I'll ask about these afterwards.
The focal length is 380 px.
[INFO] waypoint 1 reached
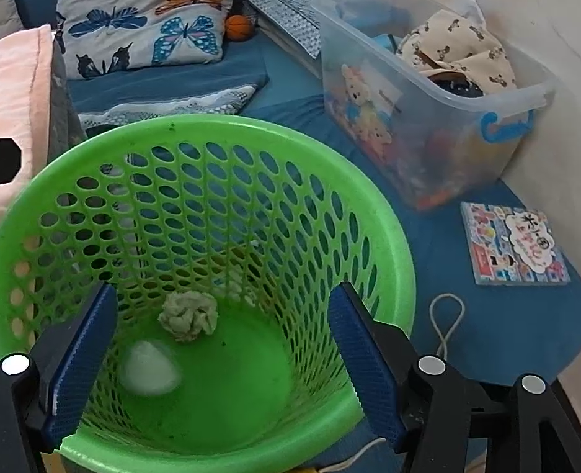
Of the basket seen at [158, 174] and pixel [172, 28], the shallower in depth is the basket seen at [158, 174].
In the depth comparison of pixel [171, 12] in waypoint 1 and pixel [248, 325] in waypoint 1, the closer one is pixel [248, 325] in waypoint 1.
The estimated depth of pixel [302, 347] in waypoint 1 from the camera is 38.1 cm.
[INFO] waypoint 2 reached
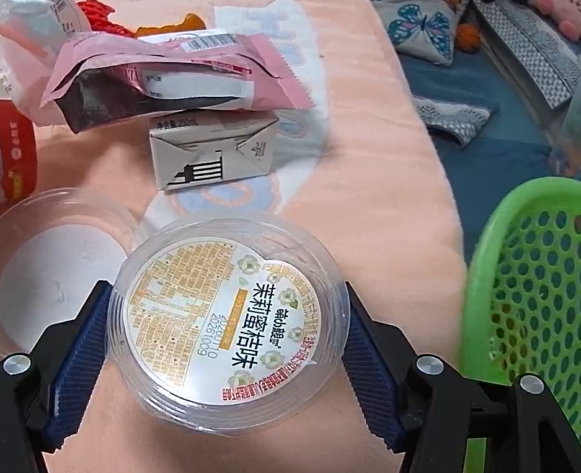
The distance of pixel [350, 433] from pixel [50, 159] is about 22.7 cm.
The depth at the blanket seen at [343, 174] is 21.7 cm.
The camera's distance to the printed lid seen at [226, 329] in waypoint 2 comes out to 10.2 cm.
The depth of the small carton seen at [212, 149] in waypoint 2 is 18.5 cm.
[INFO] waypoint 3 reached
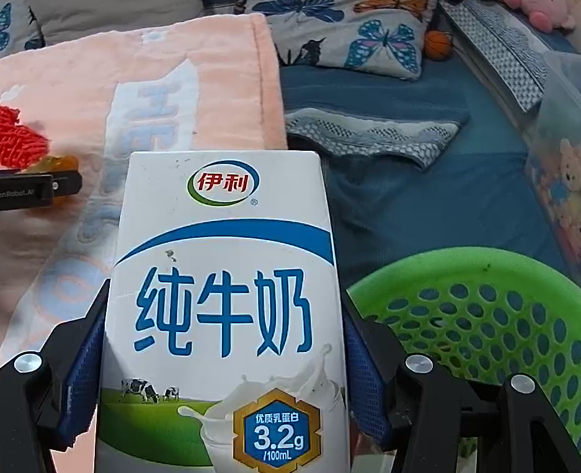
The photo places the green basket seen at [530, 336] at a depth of 24.1 cm.
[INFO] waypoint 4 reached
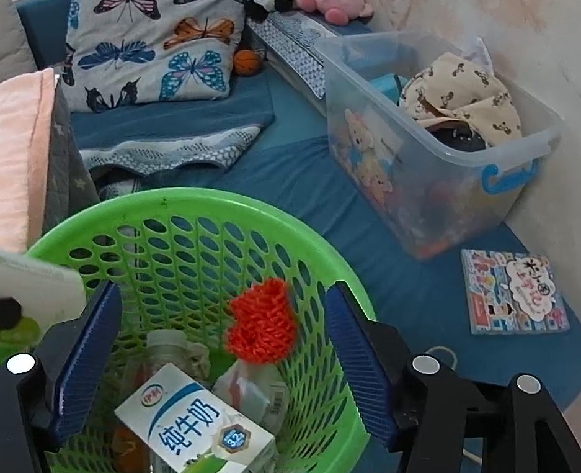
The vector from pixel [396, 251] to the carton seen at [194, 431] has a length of 50.2 cm.
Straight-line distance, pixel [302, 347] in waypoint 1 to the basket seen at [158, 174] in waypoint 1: 22.1 cm.
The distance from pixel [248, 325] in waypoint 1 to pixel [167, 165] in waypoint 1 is 22.1 cm.
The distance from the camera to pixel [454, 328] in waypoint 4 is 55.8 cm.
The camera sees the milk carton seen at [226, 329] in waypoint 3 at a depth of 9.5 cm.
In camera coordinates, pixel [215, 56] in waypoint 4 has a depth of 104.4 cm.
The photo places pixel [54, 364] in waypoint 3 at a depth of 7.0 cm.
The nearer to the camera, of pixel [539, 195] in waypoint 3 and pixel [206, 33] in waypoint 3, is pixel [206, 33] in waypoint 3.
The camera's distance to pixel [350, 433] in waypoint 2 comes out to 13.9 cm.
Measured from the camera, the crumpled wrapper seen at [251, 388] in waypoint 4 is 31.2 cm away.
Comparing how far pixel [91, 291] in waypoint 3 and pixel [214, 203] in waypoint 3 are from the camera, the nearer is pixel [214, 203] in waypoint 3.
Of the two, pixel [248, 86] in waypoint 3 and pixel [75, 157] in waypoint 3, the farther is pixel [248, 86] in waypoint 3.
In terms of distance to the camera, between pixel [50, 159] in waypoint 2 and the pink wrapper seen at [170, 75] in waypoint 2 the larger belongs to pixel [50, 159] in waypoint 2.
